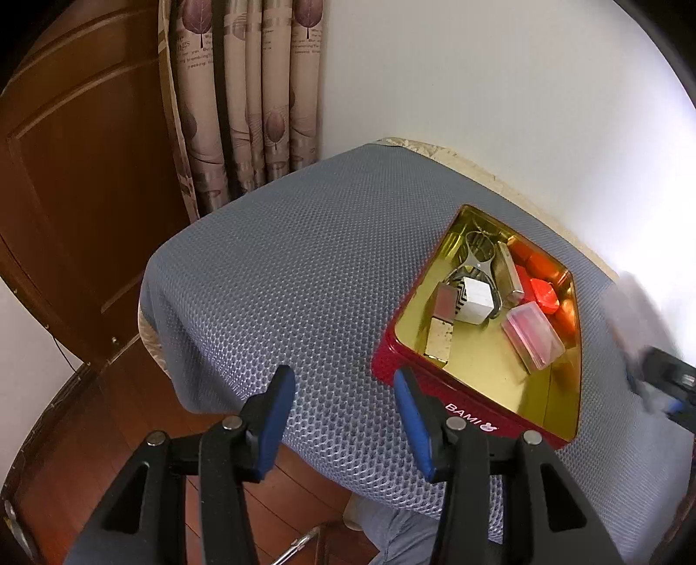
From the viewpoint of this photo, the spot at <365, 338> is 22cm away.
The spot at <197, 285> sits 24cm from the camera.
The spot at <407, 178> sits 42cm from the camera.
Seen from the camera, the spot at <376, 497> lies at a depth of 16cm.
